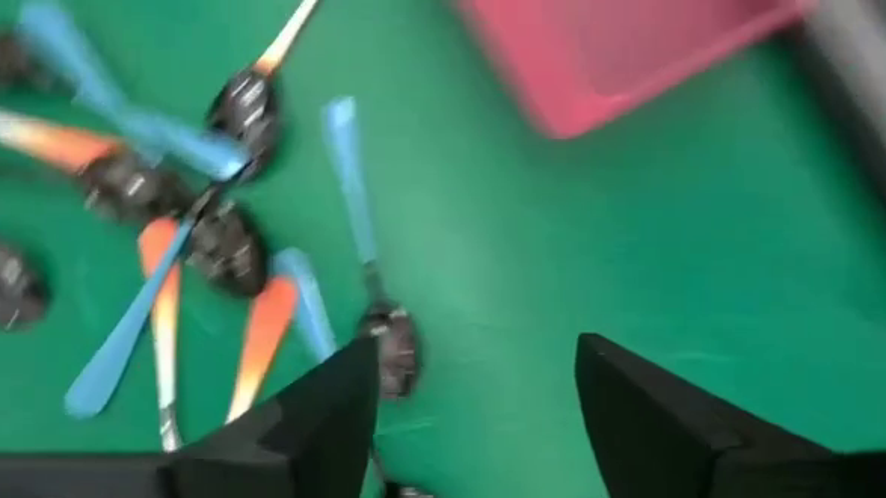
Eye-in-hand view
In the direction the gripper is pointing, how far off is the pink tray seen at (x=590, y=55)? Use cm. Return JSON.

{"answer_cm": 24.3}

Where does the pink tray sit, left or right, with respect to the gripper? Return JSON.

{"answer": "right"}

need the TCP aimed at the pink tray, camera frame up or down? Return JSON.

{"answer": "up"}

